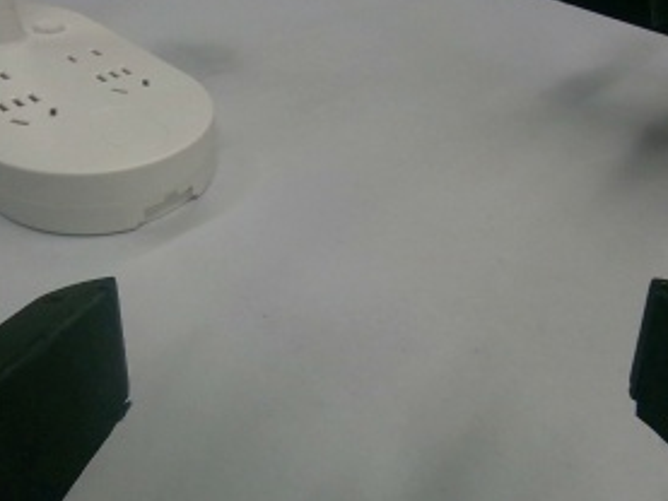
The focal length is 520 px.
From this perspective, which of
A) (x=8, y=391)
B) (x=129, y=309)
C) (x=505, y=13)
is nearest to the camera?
(x=8, y=391)

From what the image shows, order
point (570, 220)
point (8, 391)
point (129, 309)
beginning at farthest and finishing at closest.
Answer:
point (570, 220), point (129, 309), point (8, 391)

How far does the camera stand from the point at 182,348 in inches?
6.73

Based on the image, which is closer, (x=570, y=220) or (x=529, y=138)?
(x=570, y=220)

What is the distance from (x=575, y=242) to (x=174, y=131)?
0.607 ft

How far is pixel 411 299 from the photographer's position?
20.1 cm

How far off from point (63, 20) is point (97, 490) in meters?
0.244

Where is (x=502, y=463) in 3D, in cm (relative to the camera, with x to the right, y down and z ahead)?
(5.1, 6.5, 15.7)

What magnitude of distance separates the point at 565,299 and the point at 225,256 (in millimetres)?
139

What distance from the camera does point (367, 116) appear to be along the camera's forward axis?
0.303 metres

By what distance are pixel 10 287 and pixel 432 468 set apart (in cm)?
15.3

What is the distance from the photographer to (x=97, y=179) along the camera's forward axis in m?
0.187

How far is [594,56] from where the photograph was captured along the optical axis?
16.92 inches

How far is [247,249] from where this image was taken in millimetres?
210

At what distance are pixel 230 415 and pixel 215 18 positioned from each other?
1.042ft

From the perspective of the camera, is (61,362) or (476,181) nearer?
(61,362)

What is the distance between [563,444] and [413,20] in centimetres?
36.8

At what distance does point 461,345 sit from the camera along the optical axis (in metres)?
0.188

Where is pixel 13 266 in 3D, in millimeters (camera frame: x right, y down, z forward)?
(-116, 6, 187)

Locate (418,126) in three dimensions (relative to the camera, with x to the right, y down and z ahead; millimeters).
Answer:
(49, -72, 304)

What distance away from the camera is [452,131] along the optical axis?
304 millimetres

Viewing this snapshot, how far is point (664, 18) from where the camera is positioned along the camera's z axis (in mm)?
308
